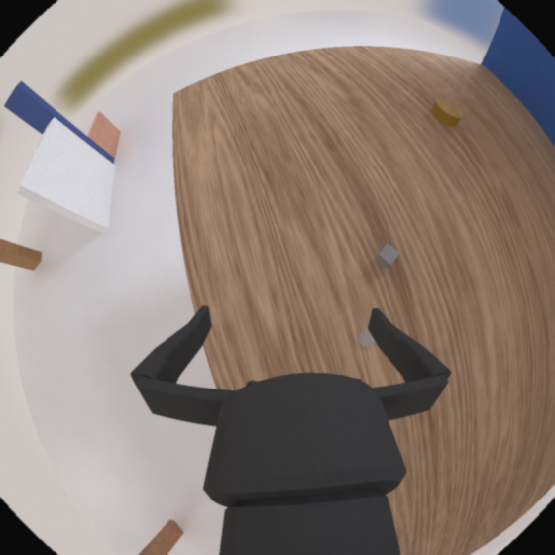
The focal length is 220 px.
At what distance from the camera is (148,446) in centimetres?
97.5

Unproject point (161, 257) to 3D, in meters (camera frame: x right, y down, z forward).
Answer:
(-0.679, -0.118, 1.155)

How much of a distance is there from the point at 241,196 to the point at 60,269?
230.1 cm

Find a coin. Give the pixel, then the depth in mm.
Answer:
(366, 338), 218 mm

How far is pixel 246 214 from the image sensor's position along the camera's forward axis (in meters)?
0.265

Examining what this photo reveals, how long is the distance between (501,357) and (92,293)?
6.522 ft

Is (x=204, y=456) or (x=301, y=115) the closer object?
(x=301, y=115)

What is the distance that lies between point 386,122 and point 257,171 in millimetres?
227

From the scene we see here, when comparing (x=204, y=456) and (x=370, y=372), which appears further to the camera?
(x=204, y=456)

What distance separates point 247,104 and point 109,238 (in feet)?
5.014

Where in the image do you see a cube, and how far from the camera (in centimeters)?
(387, 255), 21.3 centimeters

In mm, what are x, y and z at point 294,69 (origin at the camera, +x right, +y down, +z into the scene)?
(36, -434, 313)

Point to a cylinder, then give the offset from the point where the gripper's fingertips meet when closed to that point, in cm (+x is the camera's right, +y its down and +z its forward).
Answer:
[446,112], offset (28.0, -31.0, 7.9)

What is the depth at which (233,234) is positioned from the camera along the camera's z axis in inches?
10.38

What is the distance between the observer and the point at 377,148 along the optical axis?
254 mm

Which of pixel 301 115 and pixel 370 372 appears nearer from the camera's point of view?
pixel 370 372

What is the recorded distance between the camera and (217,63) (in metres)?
1.522

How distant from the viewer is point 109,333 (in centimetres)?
114.4

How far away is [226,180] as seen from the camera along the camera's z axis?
0.280 metres

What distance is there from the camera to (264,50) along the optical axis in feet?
4.806
